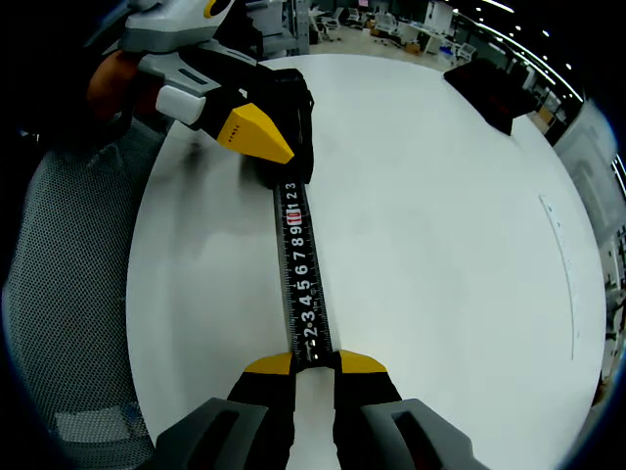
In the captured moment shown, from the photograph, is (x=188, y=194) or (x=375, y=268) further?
(x=188, y=194)

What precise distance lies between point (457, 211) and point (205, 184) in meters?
0.243

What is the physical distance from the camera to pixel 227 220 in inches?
6.34

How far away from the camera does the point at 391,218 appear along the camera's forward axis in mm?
158

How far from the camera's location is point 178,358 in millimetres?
120

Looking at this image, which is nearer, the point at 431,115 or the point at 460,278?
the point at 460,278

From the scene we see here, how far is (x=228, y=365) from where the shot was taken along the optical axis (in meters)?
0.121

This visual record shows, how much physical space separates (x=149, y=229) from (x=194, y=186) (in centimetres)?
6.6

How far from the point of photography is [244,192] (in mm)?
171

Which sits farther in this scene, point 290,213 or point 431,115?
point 431,115

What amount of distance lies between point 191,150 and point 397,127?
0.247 metres

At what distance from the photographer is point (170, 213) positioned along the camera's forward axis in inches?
6.55

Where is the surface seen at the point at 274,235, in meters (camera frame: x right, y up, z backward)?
(-0.031, 0.010, -0.156)

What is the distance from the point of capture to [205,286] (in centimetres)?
14.2

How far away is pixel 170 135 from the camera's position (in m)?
0.217

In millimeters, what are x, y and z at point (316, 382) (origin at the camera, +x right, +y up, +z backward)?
(0, -89, -118)

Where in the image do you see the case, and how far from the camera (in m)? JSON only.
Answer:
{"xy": [290, 122], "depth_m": 0.130}

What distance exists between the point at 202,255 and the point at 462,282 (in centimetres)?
21.4
